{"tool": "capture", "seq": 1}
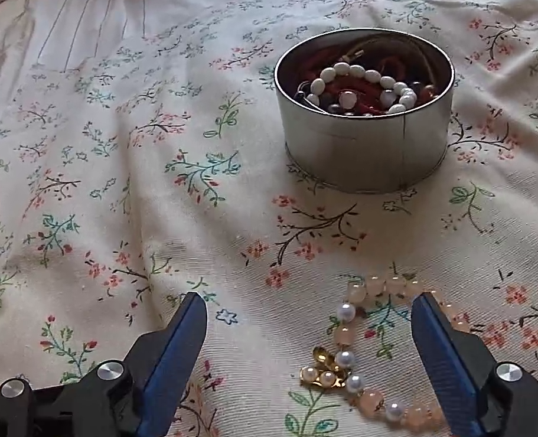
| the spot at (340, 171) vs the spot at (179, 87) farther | spot at (179, 87) |
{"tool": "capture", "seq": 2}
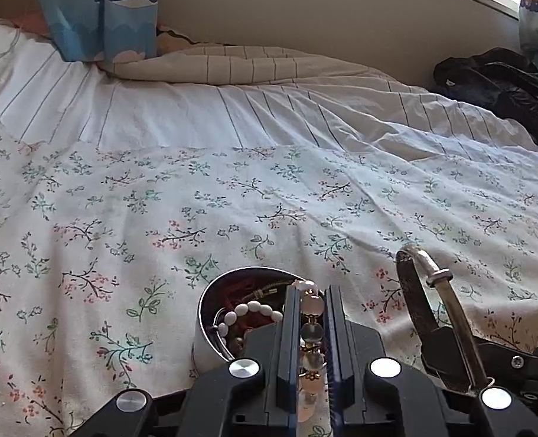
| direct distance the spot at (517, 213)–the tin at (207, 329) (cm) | 49.3 |
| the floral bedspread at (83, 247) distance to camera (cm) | 31.6 |
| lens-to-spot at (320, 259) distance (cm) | 33.4 |
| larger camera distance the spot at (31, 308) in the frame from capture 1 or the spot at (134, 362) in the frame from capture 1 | spot at (31, 308) in the frame from capture 1 |
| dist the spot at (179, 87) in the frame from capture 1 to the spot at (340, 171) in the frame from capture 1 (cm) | 19.1 |
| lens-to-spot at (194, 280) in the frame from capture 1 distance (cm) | 16.7 |
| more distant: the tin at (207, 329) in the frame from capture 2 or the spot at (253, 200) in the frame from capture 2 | spot at (253, 200) in the frame from capture 2 |
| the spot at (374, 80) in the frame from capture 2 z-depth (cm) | 84.6 |
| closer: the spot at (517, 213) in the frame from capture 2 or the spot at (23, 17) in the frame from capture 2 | spot at (517, 213) in the frame from capture 2 |
